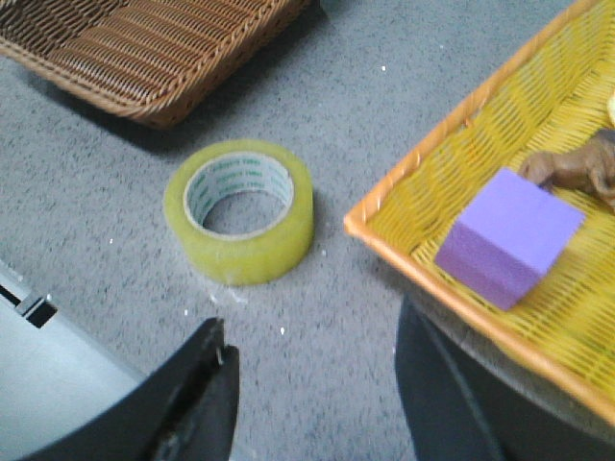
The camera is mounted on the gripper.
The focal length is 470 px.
(1) Tell me if the purple sponge block is beyond 13 centimeters from the camera. Yes or no? Answer "None" if you can't see it.
Solution: yes
(2) Estimate the distance between the camera and the spot at pixel <570, 99>. Answer in centimetres. Leave out the unit.
Solution: 44.3
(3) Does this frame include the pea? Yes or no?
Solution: no
